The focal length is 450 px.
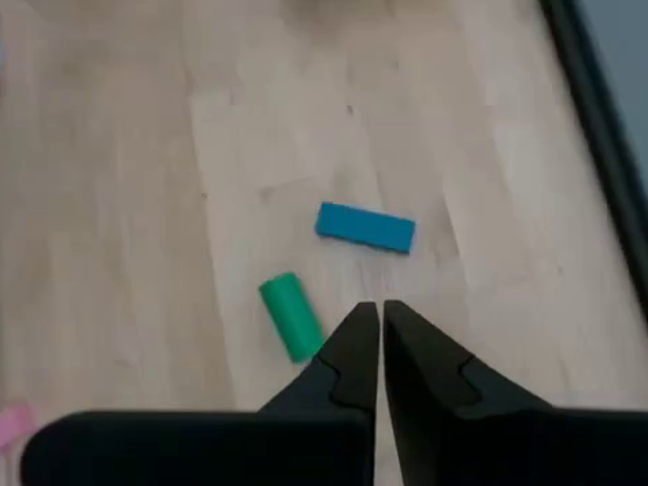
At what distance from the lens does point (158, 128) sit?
382 mm

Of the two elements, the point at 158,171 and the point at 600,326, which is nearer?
the point at 600,326

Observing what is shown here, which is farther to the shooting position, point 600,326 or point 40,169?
point 40,169

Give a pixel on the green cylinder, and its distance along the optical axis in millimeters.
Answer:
(292,315), 309 millimeters

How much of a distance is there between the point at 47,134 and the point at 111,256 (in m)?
0.132

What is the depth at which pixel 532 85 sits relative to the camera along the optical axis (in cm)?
33.7

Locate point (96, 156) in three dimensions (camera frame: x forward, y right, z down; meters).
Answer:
(0.386, -0.194, -0.074)

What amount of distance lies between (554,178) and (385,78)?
5.95 inches

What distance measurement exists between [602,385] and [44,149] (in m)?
0.480

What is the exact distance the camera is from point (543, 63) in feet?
1.110

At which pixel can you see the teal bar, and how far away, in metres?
(365, 227), 0.326 metres

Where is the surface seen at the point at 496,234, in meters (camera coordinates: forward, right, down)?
(0.322, 0.127, -0.006)

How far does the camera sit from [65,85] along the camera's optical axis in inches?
15.92

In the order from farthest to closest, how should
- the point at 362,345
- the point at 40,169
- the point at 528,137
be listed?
1. the point at 40,169
2. the point at 528,137
3. the point at 362,345

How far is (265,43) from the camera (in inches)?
14.97

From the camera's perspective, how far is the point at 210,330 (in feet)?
1.127

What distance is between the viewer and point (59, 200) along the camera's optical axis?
1.260 feet

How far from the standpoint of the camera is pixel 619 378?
0.292m

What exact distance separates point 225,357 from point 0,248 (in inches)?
8.75
